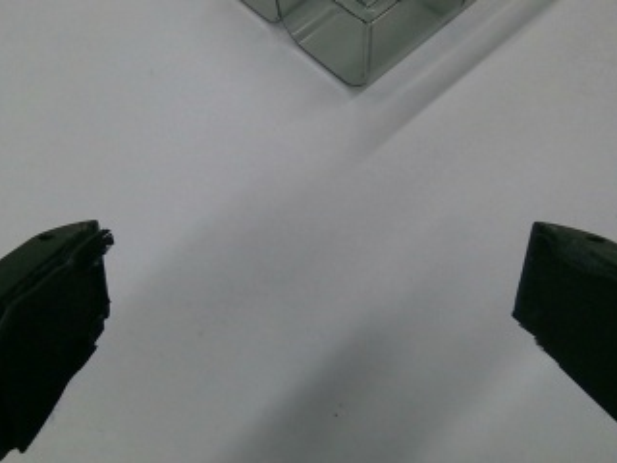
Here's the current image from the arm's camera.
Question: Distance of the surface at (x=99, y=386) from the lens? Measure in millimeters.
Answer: 163 mm

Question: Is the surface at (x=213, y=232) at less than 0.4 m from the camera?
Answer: yes

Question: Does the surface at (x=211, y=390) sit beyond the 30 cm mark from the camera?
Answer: no

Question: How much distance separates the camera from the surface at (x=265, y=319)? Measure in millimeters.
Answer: 167 mm

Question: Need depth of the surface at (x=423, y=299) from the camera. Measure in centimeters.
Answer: 16.4 cm

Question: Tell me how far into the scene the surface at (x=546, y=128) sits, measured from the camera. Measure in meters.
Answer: 0.184 m

